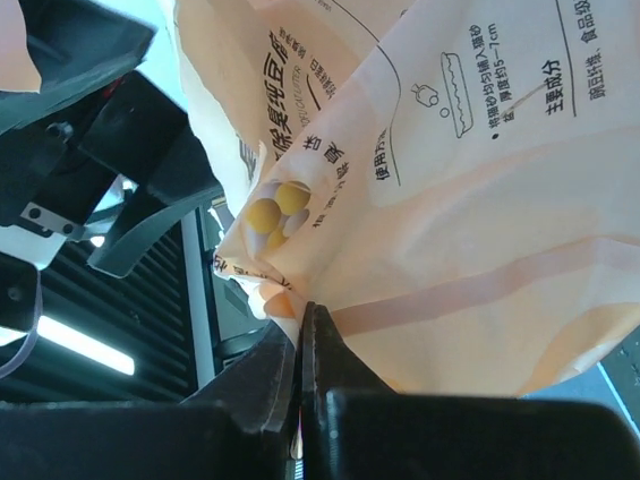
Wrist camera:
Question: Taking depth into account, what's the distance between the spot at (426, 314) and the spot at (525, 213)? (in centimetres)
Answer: Roughly 3.7 cm.

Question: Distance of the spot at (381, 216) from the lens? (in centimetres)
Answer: 13.3 cm or so.

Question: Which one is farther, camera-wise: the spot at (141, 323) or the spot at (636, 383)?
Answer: The spot at (141, 323) is deeper.

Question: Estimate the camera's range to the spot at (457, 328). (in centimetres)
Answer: 13.3 cm.

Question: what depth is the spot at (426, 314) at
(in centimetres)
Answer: The camera is 13.3 cm from the spot at (426, 314).

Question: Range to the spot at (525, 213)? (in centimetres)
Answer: It's roughly 12.8 cm from the lens.

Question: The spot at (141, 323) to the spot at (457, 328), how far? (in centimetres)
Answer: Approximately 339.0 cm.

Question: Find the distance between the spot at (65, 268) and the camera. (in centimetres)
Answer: About 274.6 cm.

